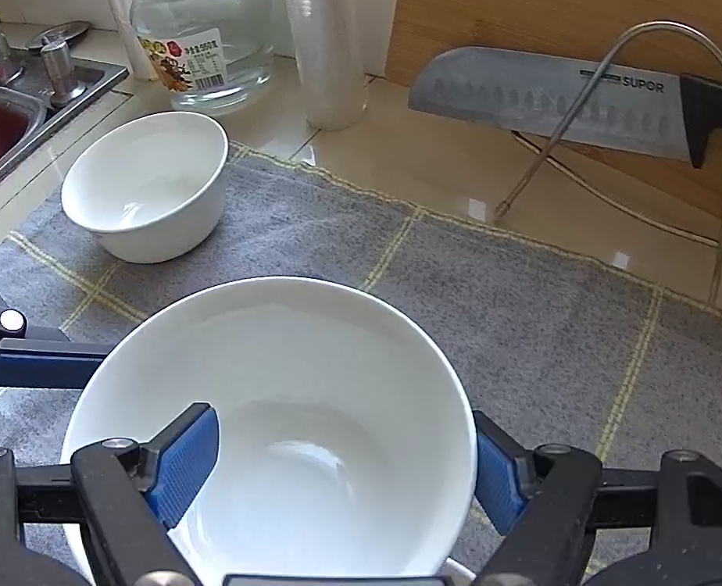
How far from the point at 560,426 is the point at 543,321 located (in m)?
0.062

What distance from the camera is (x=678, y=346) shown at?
0.282 metres

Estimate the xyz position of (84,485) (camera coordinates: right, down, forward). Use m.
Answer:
(-0.040, 0.029, 0.076)

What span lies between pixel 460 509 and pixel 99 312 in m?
0.283

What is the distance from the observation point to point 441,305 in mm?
313

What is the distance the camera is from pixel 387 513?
0.138 metres

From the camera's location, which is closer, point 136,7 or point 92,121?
point 136,7

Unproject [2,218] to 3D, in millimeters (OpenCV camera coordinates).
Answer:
(-289, -60, 405)

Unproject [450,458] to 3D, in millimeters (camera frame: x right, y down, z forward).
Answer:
(20, 37, 125)

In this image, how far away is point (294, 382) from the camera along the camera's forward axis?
0.158 m

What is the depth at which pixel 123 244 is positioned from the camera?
1.028 ft

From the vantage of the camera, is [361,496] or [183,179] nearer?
[361,496]

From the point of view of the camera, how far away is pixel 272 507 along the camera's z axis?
0.495 feet

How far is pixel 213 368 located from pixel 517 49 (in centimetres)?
24.9

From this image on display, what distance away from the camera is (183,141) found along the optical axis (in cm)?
36.6

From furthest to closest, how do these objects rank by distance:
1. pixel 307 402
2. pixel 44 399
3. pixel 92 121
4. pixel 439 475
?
pixel 92 121 → pixel 44 399 → pixel 307 402 → pixel 439 475

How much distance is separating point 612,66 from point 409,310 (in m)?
0.171

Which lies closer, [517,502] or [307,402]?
[517,502]

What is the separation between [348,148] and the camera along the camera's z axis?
0.406 meters

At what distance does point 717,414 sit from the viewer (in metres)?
0.254

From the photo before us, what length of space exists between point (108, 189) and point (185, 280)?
92 millimetres

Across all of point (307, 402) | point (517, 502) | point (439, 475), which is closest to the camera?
point (517, 502)

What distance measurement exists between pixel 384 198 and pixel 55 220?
242mm
